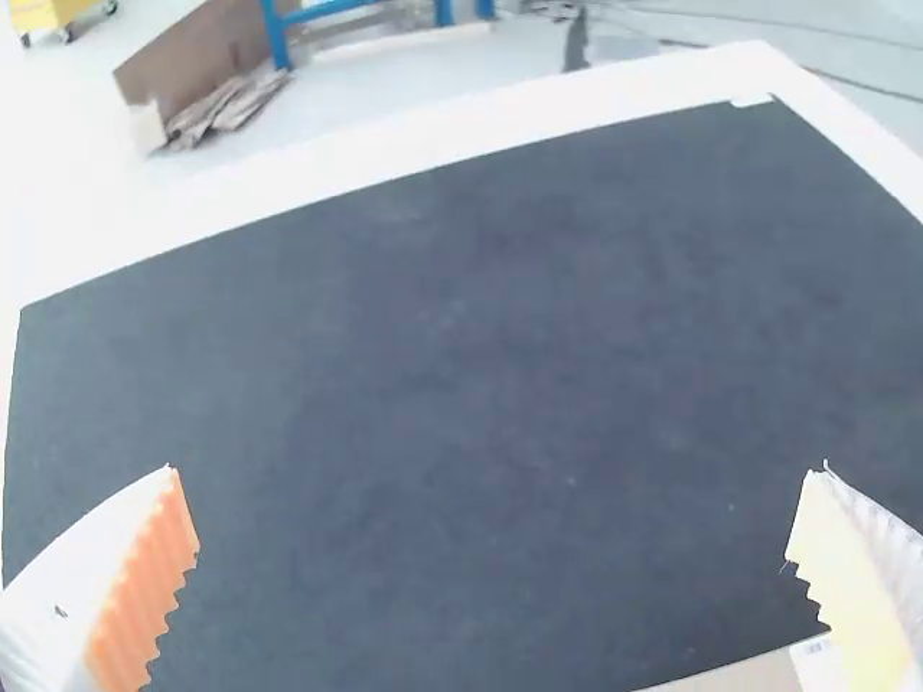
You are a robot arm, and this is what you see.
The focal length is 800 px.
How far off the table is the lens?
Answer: It's 19.2 inches up.
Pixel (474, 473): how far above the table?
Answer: It's 0.0 inches up.
